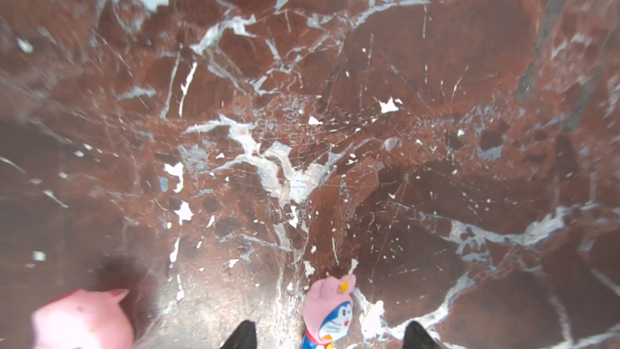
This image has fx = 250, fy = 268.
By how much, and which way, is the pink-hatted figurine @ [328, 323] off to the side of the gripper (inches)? Right by 0.1 in.
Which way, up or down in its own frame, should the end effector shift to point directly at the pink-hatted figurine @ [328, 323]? Down.
